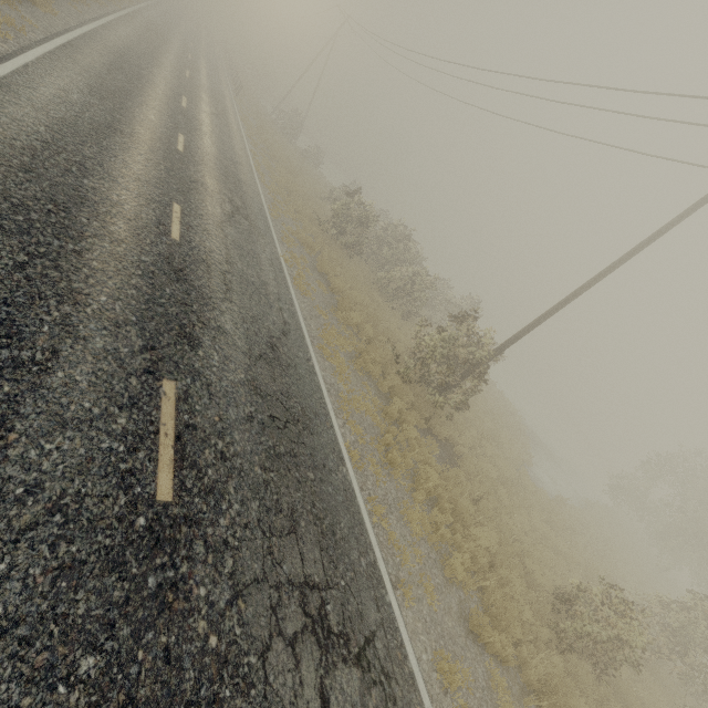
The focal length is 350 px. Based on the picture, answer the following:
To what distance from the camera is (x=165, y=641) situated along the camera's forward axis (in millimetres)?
3123

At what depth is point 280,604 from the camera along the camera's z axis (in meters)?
4.09

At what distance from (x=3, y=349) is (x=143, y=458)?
1.84m

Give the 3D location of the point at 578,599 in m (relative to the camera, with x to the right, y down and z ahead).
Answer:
(5.88, 6.43, 9.29)

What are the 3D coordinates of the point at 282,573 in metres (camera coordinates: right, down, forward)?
(-0.88, 2.71, 4.37)

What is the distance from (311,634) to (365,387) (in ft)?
22.1

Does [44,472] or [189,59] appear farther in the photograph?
[189,59]

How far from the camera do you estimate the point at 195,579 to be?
362 centimetres

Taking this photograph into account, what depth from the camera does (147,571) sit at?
337 centimetres

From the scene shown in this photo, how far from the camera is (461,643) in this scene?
627 cm

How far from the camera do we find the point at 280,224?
15.2 m

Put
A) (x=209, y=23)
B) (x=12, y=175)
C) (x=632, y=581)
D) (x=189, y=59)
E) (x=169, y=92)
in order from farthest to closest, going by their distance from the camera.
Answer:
1. (x=209, y=23)
2. (x=189, y=59)
3. (x=632, y=581)
4. (x=169, y=92)
5. (x=12, y=175)

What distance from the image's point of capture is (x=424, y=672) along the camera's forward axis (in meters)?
5.22

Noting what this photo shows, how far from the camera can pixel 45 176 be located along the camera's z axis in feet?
19.9

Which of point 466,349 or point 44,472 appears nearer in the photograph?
point 44,472

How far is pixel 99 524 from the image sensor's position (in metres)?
3.34

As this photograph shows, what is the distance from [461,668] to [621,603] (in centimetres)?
584

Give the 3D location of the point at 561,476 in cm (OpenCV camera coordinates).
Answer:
(1496, 882, 2553)

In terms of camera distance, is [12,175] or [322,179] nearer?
[12,175]

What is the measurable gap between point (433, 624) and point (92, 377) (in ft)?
21.4

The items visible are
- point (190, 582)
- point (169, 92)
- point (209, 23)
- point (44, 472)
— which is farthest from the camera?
point (209, 23)

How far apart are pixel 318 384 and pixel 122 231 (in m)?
4.84
